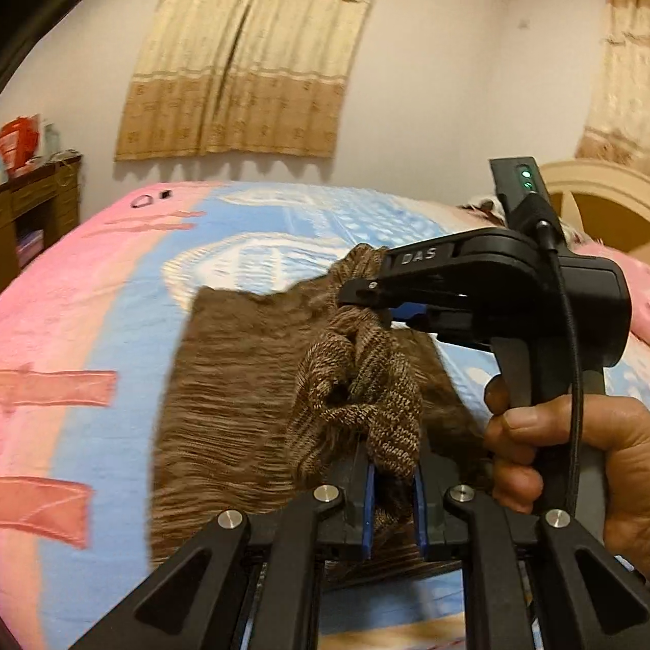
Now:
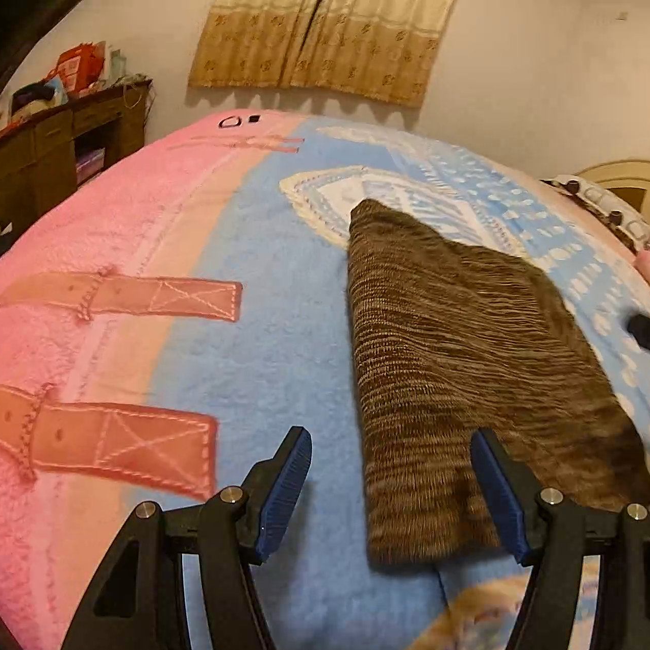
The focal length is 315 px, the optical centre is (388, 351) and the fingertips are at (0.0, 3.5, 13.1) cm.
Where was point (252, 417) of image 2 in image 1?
[113, 485]
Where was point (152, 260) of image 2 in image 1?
[56, 357]
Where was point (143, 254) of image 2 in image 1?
[50, 351]
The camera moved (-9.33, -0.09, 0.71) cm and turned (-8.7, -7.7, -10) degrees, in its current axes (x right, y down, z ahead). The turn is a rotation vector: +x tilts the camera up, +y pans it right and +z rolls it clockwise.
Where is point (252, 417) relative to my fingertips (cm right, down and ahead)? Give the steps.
Same point in image 1: (113, 485)
Lens distortion: too large to triangulate
Estimated depth ~ 15.1 cm
Right of the camera ~ -7.1 cm
Down from the camera ~ 3.5 cm
From the fingertips = (right, down, depth) - fingertips = (-7.1, 3.5, 15.1) - (0.0, 3.5, 13.1) = (-7.1, 0.0, 2.0) cm
Would the fingertips close on that exact spot? no
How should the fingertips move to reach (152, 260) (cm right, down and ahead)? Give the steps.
Same point in image 1: (56, 357)
Lens distortion: too large to triangulate
Estimated depth ~ 19.5 cm
Right of the camera ~ -19.2 cm
Down from the camera ~ -7.4 cm
From the fingertips = (right, down, depth) - fingertips = (-19.2, -7.4, 19.5) - (0.0, 3.5, 13.1) = (-19.2, -10.9, 6.4) cm
Would the fingertips close on that exact spot? no
